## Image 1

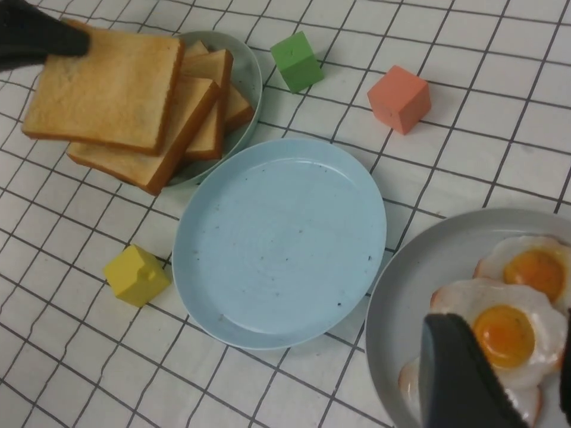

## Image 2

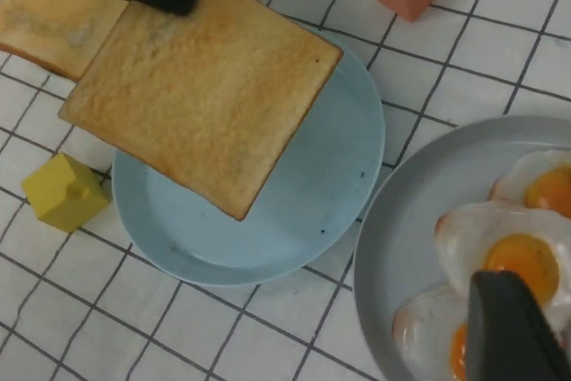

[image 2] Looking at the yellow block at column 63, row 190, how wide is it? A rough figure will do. approx. 5 centimetres
